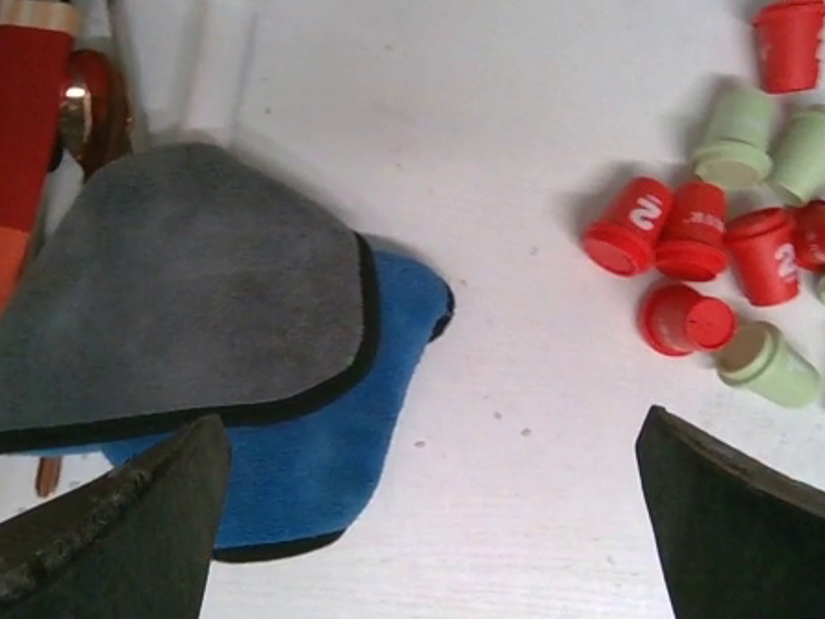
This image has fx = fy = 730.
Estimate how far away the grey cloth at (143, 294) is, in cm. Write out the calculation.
True size ≈ 15.7 cm
Edges: (4, 314), (369, 263)
Apparent size = sqrt((369 - 4)^2 + (314 - 263)^2) = 369 px
Distance from the camera = focal length * true size / apparent size = 730 * 15.7 / 369 = 31.1 cm
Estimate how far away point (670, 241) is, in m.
0.351
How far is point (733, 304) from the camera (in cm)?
37.7
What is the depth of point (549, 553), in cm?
36.9
